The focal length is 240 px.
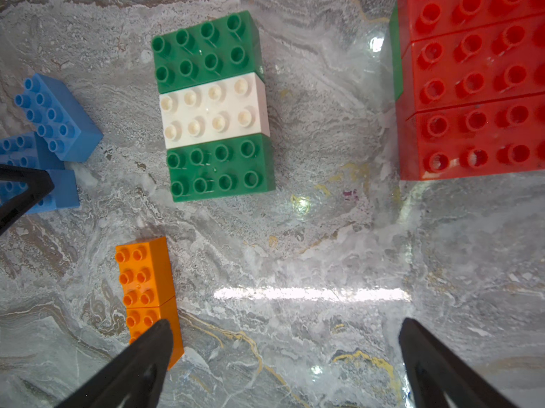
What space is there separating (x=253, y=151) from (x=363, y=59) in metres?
0.095

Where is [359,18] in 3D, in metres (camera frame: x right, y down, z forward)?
(0.057, -0.114, 0.149)

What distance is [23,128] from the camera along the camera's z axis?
9.24 inches

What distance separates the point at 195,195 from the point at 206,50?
8.1cm

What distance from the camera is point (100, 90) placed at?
0.682 feet

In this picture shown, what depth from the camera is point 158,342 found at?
0.093 m

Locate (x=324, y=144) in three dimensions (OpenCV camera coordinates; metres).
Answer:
(0.037, -0.039, 0.163)

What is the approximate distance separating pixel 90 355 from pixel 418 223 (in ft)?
1.021

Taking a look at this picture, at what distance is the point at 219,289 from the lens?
196mm

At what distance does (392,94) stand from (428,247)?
3.79 inches

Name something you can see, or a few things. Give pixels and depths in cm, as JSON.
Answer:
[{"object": "red slab", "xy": [489, 92], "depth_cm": 10.4}, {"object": "green-white-green slab", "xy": [214, 107], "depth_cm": 14.0}, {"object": "orange strip", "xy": [147, 291], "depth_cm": 18.9}]

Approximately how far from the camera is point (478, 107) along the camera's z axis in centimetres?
10.5

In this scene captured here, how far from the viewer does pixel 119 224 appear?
21.6 cm

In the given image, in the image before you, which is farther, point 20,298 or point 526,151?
point 20,298

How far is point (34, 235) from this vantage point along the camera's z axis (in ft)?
0.800

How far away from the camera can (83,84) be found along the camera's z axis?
0.212 metres

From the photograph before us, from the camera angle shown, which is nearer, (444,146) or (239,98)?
(444,146)

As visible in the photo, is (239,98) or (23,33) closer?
(239,98)
